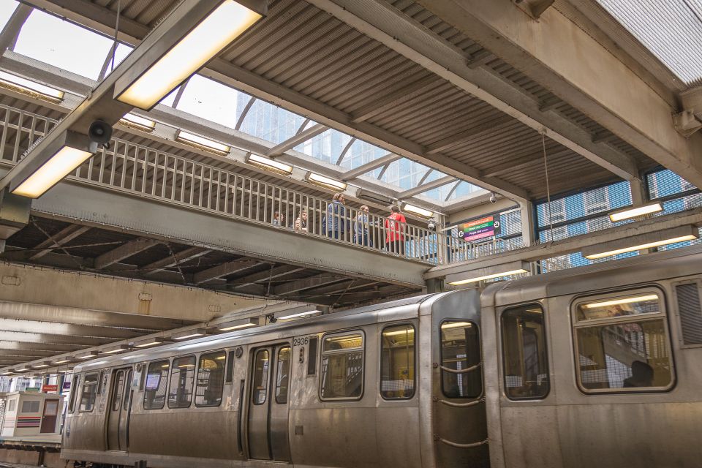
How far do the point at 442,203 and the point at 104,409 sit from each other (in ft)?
51.8

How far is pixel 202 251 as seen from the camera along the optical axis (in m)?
12.7

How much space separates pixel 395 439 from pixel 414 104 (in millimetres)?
9304

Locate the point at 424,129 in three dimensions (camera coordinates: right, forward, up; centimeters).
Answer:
(194, 1639, 278)

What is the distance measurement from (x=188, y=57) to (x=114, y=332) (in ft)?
77.4

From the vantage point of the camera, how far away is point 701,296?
5.84 metres

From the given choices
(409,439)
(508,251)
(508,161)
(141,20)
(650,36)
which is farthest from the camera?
(508,161)

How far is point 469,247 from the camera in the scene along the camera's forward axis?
18156 millimetres

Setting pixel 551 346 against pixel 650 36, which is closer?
pixel 551 346

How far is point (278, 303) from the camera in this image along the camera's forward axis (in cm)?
2014

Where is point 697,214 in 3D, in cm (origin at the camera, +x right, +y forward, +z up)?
(677, 1211, 38)

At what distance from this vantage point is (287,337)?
10.1m

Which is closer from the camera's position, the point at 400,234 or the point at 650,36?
the point at 650,36

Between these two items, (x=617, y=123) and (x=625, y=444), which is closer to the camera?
(x=625, y=444)

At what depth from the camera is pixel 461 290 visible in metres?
8.52

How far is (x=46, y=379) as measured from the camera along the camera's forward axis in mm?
53875

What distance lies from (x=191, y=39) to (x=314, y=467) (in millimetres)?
6559

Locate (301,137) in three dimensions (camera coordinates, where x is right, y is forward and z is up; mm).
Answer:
(-1558, 19547, 3035)

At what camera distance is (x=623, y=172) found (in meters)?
18.0

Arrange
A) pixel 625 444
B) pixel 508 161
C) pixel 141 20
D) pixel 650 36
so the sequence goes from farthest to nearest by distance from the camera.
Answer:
pixel 508 161 > pixel 141 20 > pixel 650 36 > pixel 625 444

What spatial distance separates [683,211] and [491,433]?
25.9 feet

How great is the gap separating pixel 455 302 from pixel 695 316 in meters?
3.10

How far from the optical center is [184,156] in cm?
2025
